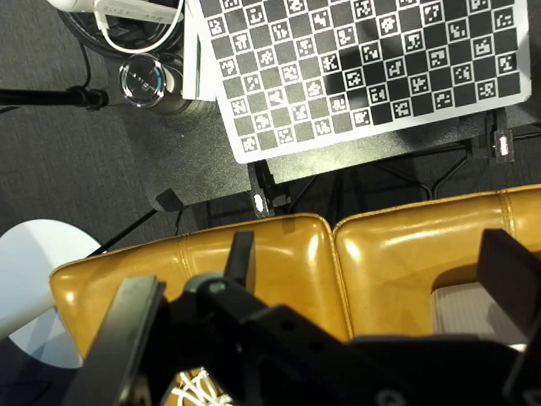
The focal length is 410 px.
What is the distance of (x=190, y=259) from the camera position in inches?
24.54

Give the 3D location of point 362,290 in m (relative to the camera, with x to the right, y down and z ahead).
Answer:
(0.124, 0.117, 0.549)

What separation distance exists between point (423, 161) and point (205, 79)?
884 mm

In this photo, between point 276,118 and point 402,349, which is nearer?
point 402,349

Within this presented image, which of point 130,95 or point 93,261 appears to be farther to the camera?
point 93,261

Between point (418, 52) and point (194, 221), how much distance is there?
1.010 metres

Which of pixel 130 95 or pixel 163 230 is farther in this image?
pixel 163 230

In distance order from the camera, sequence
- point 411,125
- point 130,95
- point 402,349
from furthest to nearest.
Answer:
point 130,95, point 411,125, point 402,349

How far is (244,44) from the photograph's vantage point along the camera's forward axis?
416 millimetres

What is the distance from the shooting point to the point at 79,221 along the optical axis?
1.528m

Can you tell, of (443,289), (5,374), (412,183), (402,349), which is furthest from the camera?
(5,374)

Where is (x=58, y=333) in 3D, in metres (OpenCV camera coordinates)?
(-0.796, 0.494, 1.614)

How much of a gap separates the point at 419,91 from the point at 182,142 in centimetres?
28.8

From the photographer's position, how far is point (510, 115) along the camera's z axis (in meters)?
0.445

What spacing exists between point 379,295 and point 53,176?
4.418 ft

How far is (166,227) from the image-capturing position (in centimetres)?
135.8

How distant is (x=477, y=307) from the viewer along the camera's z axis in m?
0.450

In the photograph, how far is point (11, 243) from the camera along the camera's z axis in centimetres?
158.3

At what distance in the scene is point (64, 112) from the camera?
1458 millimetres

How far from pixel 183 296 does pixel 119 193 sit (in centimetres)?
144.6

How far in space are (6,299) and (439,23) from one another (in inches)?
70.50

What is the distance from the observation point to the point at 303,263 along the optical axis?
56.4 centimetres

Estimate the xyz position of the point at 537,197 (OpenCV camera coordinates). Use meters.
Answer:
(0.335, -0.007, 0.500)
